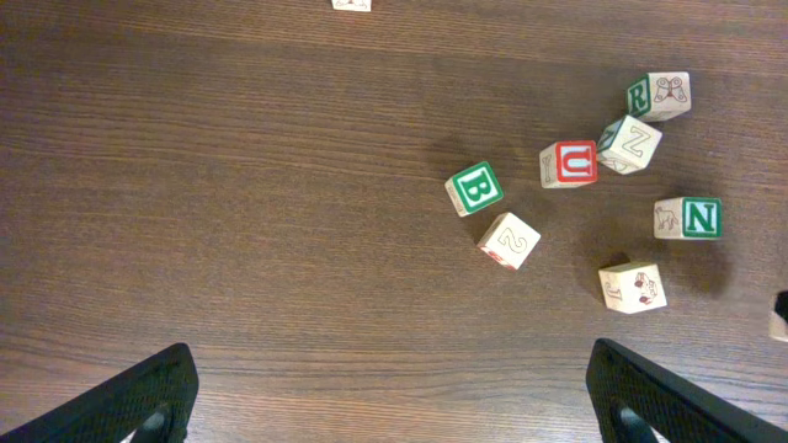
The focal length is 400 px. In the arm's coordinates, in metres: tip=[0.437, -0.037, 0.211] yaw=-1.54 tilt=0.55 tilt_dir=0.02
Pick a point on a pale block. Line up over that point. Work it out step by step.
Pale block: at (631, 281)
Going straight down, the gripper lands at: (390, 291)
Offset right in the image ≈ 0.173 m
Offset up in the image ≈ 0.011 m
Image right, in the arm's axes = (cos(yaw), sin(yaw)) = (cos(-1.54), sin(-1.54)) = (0.031, -1.000)
Image up, in the arm's axes = (-sin(yaw), cos(yaw)) = (1.000, 0.031)
Move = offset right × image right + offset up × image up = 0.173 × (0.031, -1.000) + 0.011 × (1.000, 0.031) = (0.016, -0.173) m
New position = tip + move = (0.437, -0.037) + (0.016, -0.173) = (0.453, -0.210) m
Length of the move = √(0.016² + (-0.173)²) = 0.174 m
Lined up before the move (within 0.02 m)? 0.174 ≥ 0.02, so no
